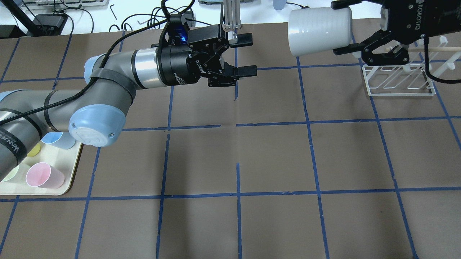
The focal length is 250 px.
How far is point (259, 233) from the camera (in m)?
0.74
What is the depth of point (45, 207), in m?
0.80
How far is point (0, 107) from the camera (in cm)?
39.2
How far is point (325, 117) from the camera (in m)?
0.88
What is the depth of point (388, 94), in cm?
90.1
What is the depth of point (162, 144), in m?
0.87
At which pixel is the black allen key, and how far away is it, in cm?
(110, 7), 129.0 cm
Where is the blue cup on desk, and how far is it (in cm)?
(278, 5), 118.9 cm
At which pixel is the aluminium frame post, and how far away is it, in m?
(232, 9), 0.978 m
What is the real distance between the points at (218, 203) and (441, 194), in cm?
66.8
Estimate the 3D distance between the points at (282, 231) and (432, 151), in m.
0.55
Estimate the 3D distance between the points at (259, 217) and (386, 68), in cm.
72.4
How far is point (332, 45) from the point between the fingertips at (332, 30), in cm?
2.4
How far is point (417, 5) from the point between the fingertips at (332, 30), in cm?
10.8
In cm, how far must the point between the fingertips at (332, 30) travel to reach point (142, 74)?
32.8
